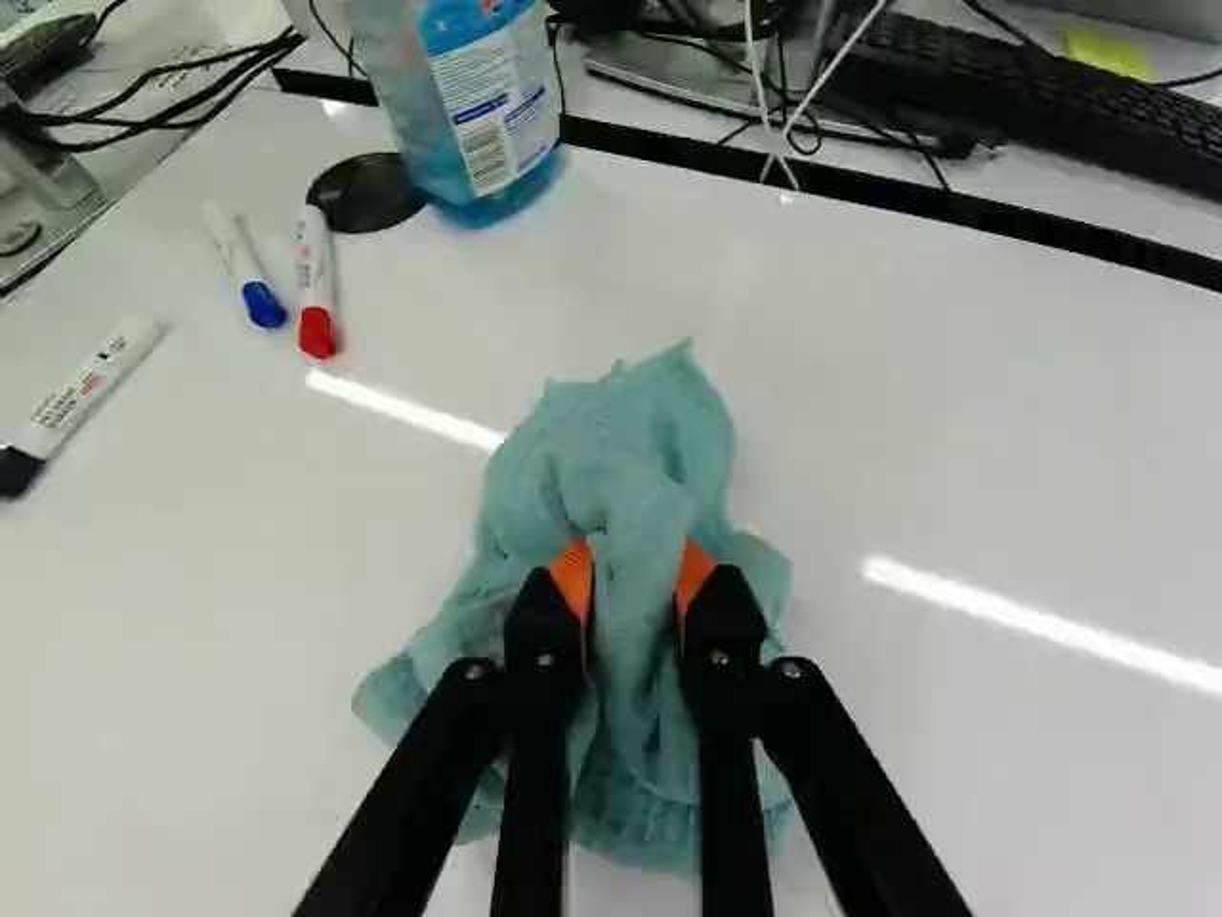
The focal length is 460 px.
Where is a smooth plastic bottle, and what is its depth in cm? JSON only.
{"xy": [461, 67], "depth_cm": 23.5}
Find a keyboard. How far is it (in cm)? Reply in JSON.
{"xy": [1075, 109], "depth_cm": 31.0}
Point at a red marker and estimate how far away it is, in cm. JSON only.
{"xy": [316, 277], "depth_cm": 27.1}
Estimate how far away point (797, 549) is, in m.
0.213
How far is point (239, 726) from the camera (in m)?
0.182
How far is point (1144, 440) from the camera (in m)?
0.237
